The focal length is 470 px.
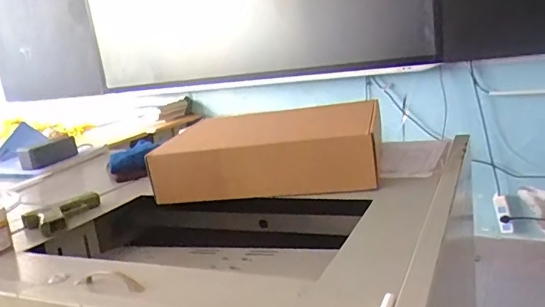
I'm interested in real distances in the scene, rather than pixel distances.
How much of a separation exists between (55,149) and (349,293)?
829 millimetres

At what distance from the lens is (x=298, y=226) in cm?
78.5

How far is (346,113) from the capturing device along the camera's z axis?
0.84 meters

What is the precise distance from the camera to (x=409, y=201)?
654 mm

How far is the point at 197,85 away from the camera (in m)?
2.28

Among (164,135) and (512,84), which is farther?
(164,135)

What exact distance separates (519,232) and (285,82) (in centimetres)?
116.7

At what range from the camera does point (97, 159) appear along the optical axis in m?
1.15

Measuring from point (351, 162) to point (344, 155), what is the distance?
1.6 centimetres

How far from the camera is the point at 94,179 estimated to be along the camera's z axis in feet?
3.55

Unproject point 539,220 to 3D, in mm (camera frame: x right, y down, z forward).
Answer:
(1050, 264, 1851)

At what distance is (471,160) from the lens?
1856mm

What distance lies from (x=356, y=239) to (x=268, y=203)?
236 mm

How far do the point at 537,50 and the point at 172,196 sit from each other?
1.59 meters

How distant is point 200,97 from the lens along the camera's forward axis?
7.745 ft

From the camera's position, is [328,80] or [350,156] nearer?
[350,156]

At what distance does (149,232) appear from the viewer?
0.93 metres

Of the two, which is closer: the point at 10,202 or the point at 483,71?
the point at 10,202

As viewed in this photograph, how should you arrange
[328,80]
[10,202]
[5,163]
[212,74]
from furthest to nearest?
[212,74] → [328,80] → [5,163] → [10,202]

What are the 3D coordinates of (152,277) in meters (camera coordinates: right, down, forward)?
(-0.121, 0.125, 0.474)

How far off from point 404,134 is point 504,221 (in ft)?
1.71

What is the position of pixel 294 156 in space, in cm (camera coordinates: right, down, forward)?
(3.1, 0.4, 65.4)

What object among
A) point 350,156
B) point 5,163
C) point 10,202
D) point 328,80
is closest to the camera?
point 350,156
